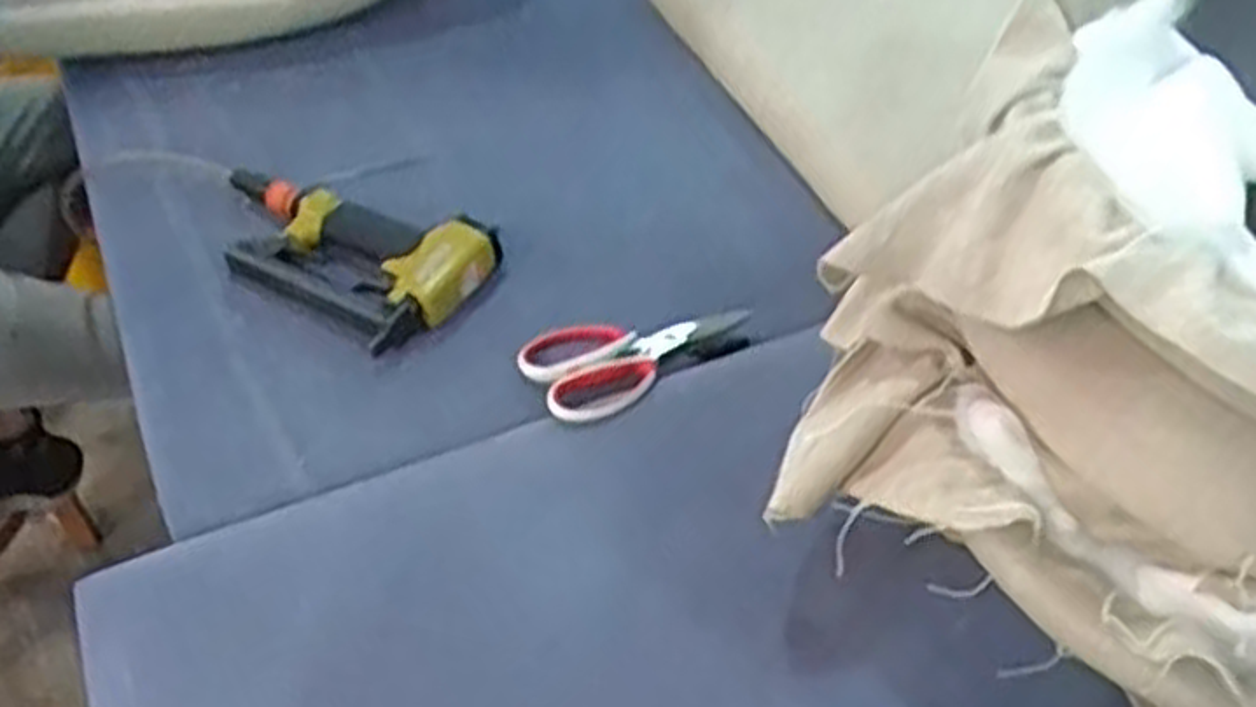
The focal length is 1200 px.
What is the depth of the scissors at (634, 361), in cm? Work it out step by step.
Opposite edges: (518, 352), (734, 330)
Real size across the line of sight ≈ 16.5 cm
Size in the image = √((734 − 518)² + (352 − 330)²) = 217 px
Distance = focal length × real size ÷ size in the image = 1200 × 16.5 ÷ 217 = 91.2 cm
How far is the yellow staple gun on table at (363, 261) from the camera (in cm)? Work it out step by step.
Opposite edges: (229, 182), (499, 239)
Real size across the line of sight ≈ 22.5 cm
Size in the image = √((499 − 229)² + (239 − 182)²) = 276 px
Distance = focal length × real size ÷ size in the image = 1200 × 22.5 ÷ 276 = 97.8 cm
